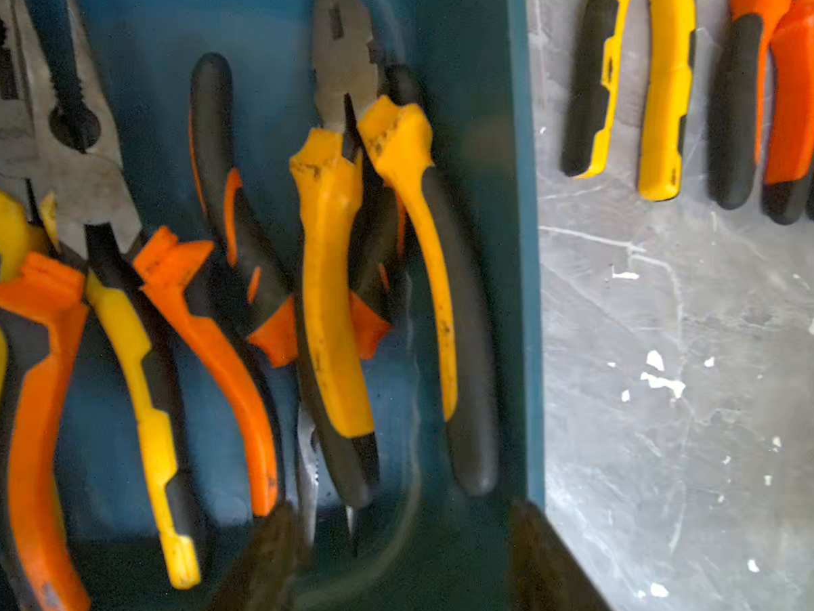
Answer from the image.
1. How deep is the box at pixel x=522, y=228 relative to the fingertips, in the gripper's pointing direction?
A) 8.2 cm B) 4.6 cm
B) 4.6 cm
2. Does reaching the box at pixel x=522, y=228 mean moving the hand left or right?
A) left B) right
B) right
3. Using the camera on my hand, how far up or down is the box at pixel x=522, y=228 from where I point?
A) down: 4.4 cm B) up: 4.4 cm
B) up: 4.4 cm
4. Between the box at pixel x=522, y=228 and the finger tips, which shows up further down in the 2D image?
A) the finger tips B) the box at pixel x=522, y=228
A) the finger tips
